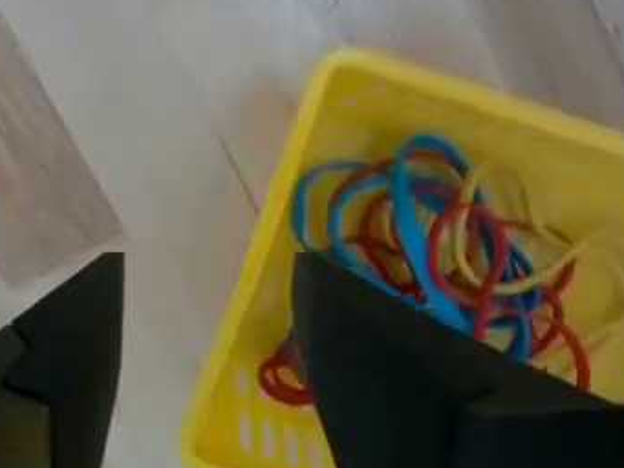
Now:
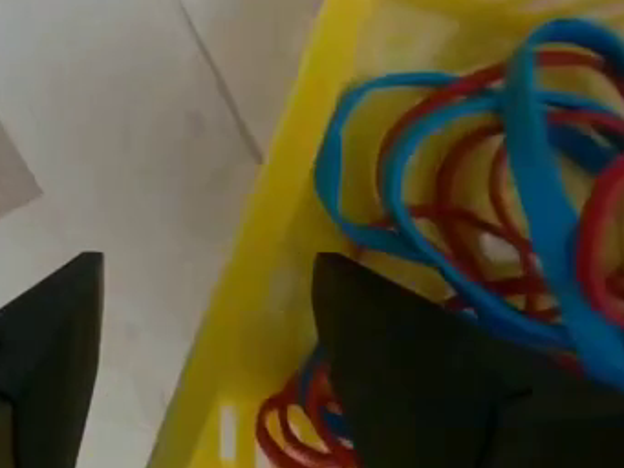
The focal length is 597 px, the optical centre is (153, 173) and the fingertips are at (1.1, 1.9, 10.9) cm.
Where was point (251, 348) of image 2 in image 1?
[254, 332]
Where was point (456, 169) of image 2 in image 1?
[371, 216]
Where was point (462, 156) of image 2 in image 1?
[374, 209]
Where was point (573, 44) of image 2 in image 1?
[428, 148]
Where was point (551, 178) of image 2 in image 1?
[417, 221]
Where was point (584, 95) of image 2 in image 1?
[435, 175]
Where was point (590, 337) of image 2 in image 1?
[440, 306]
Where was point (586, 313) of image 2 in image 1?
[436, 294]
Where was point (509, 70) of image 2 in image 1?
[395, 161]
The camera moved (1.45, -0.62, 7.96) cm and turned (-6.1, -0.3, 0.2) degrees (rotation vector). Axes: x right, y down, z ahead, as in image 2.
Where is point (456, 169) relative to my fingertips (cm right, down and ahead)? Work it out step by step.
Match in image 1: (371, 216)
Lens distortion: small
With the camera's turn undone = (371, 216) rotated by (6.1, 0.3, -0.2) degrees = (374, 152)
Parallax in x = 374 - 456 = -82 px
Pixels from centre = 374 - 153 = 221 px
Depth = (focal length * move right - pixels from centre * move ahead) / parallax = (597 * 1.45 - 221 * 7.96) / (-82) = (865.65 - 1759.16) / (-82) = -893.51 / (-82) = 10.9 cm
Right of the camera = (x - centre x) * depth / focal length = (456 - 153) * 10.9 / 597 = 5.5 cm
Down from the camera = (y - centre y) * depth / focal length = (169 - 173) * 10.9 / 597 = -0.1 cm
Offset = (right, down, depth) - fingertips = (5.5, -0.1, 10.9) - (1.1, 1.9, 10.9) = (4.4, -2.0, 0.0) cm
Between the fingers? no
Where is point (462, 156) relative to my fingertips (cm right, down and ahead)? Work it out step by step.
Match in image 1: (374, 209)
Lens distortion: small
With the camera's turn undone = (374, 209) rotated by (6.1, 0.3, -0.2) degrees = (377, 145)
Parallax in x = 377 - 462 = -85 px
Pixels from centre = 377 - 153 = 224 px
Depth = (focal length * move right - pixels from centre * move ahead) / parallax = (597 * 1.45 - 224 * 7.96) / (-85) = (865.65 - 1783.04) / (-85) = -917.39 / (-85) = 10.8 cm
Right of the camera = (x - centre x) * depth / focal length = (462 - 153) * 10.8 / 597 = 5.6 cm
Down from the camera = (y - centre y) * depth / focal length = (156 - 173) * 10.8 / 597 = -0.3 cm
Offset = (right, down, depth) - fingertips = (5.6, -0.3, 10.8) - (1.1, 1.9, 10.9) = (4.5, -2.2, -0.1) cm
Between the fingers? no
